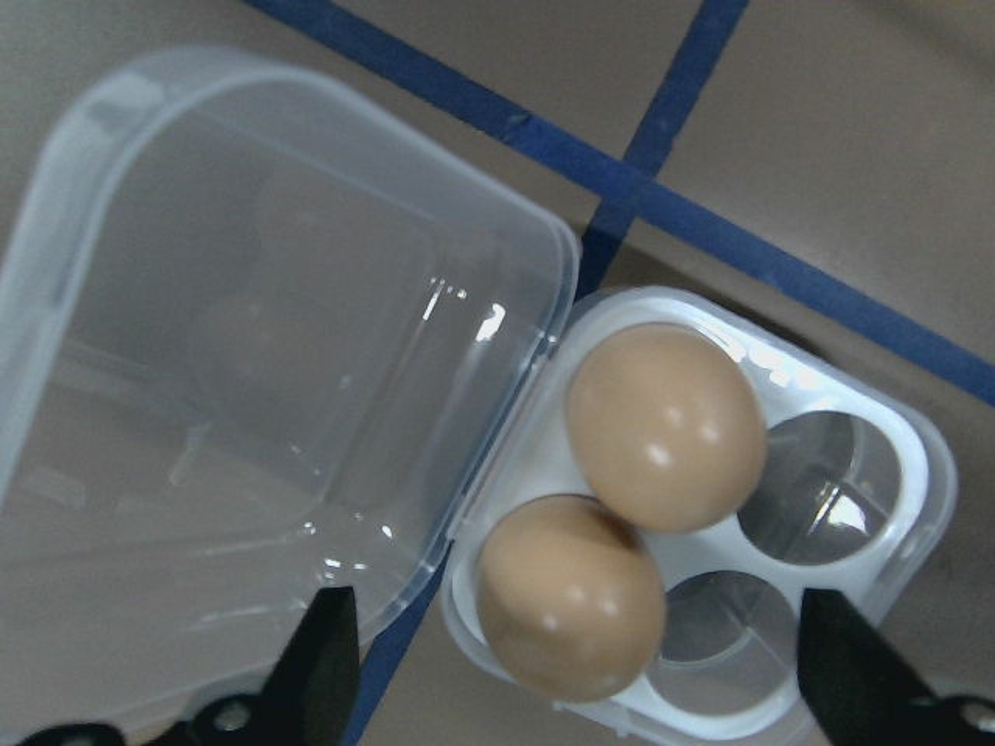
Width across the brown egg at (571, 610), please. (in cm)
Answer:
Somewhere near 4.0 centimeters.
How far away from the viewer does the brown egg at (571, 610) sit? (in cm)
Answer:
Somewhere near 14.7 centimeters.
